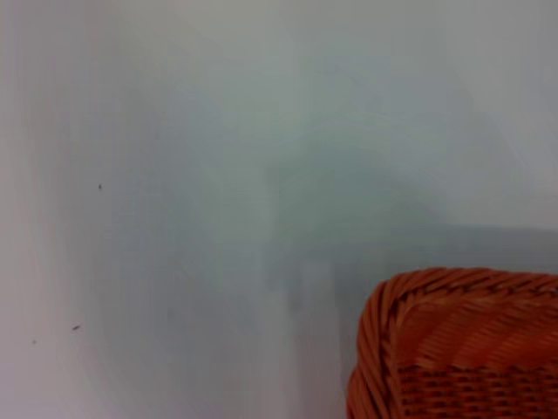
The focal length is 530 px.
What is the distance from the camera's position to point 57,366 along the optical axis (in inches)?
10.72

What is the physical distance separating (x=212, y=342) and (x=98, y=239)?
0.08 m

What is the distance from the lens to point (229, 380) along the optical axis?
28.4cm

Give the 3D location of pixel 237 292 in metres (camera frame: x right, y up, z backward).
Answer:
(-0.020, -0.046, -0.299)

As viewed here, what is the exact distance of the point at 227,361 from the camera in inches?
11.29

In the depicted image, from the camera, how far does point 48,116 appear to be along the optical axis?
0.31 m

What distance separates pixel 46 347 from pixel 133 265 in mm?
59

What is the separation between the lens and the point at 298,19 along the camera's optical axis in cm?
37.8

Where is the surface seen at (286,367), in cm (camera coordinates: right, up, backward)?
(0.7, -8.5, -29.2)

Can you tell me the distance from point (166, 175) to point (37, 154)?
2.83 inches

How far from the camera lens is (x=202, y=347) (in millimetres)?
286

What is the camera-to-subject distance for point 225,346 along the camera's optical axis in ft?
0.95

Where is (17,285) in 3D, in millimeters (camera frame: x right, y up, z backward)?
(-134, -39, -281)

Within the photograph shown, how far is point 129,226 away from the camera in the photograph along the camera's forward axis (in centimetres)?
30.0

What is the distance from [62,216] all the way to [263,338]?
130 millimetres

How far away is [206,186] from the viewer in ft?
1.03
